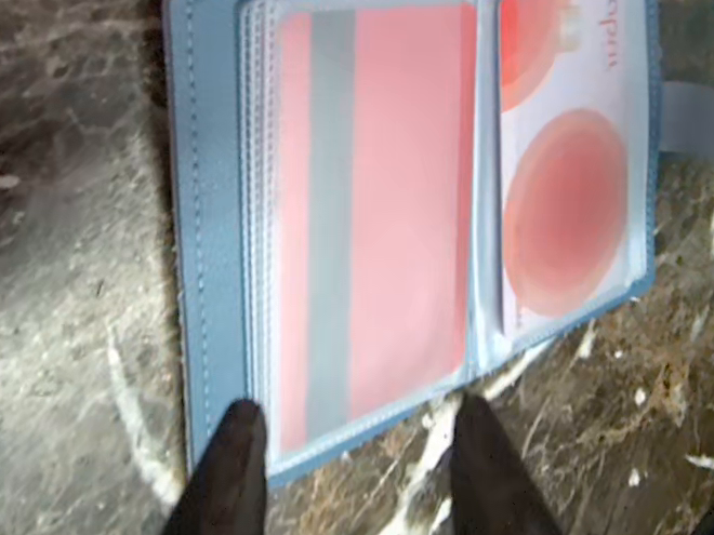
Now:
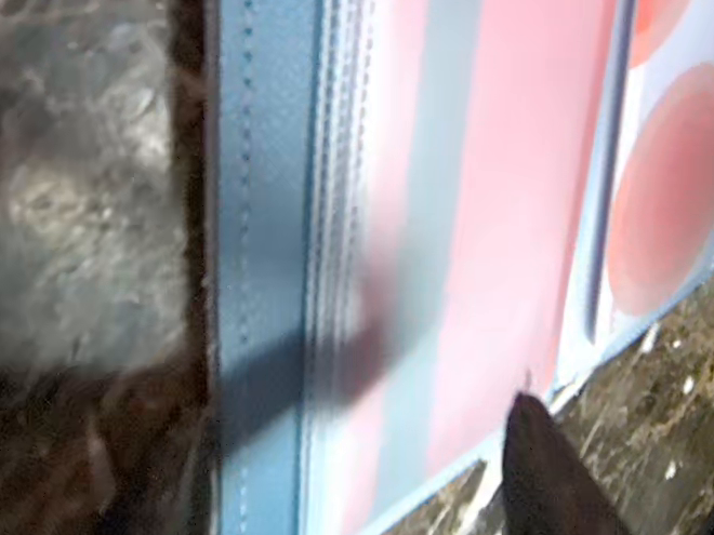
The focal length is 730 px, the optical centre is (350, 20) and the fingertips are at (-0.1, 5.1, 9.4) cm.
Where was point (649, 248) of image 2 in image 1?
[548, 258]
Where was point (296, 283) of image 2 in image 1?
[235, 254]
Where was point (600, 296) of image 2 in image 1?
[504, 295]
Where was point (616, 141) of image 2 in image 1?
[499, 169]
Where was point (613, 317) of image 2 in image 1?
[520, 313]
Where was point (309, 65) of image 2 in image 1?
[234, 106]
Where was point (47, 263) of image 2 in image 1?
[82, 227]
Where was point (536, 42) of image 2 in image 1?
[409, 88]
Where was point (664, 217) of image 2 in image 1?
[560, 233]
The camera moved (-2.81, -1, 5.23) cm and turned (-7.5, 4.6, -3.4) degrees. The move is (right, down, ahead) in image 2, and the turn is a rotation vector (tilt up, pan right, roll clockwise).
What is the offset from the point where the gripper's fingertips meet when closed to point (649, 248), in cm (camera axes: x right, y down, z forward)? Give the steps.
Same point in image 1: (548, 258)
Lens distortion: small
With the camera's turn undone = (548, 258) rotated by (7.5, -4.6, 3.4) degrees = (470, 162)
Shift in x = 470 - 649 = -179 px
Pixels from centre = 470 - 350 = 120 px
Depth = (focal length × move right - pixels from centre × move ahead) / shift = (730 × (-2.81) - 120 × 5.23) / (-179) = (-2051.3 - 627.6) / (-179) = -2678.9 / (-179) = 15.0 cm
Right of the camera ≈ 6.2 cm
Down from the camera ≈ 4.4 cm
From the fingertips = (right, down, depth) - fingertips = (6.2, 4.4, 15.0) - (-0.1, 5.1, 9.4) = (6.3, -0.7, 5.6) cm
Between the fingers? no
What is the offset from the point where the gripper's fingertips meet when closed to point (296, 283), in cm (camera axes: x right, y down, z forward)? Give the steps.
Same point in image 1: (235, 254)
Lens distortion: small
With the camera's turn undone = (235, 254) rotated by (7.5, -4.6, 3.4) degrees = (168, 147)
Shift in y = 147 - 283 = -136 px
Pixels from centre = 147 - 20 = 127 px
Depth = (focal length × move down - pixels from centre × move ahead) / shift = (730 × (-1) - 127 × 5.23) / (-136) = (-730 - 664.21) / (-136) = -1394.21 / (-136) = 10.3 cm
Right of the camera ≈ -0.8 cm
Down from the camera ≈ 3.4 cm
From the fingertips = (right, down, depth) - fingertips = (-0.8, 3.4, 10.3) - (-0.1, 5.1, 9.4) = (-0.7, -1.7, 0.9) cm
Between the fingers? maybe
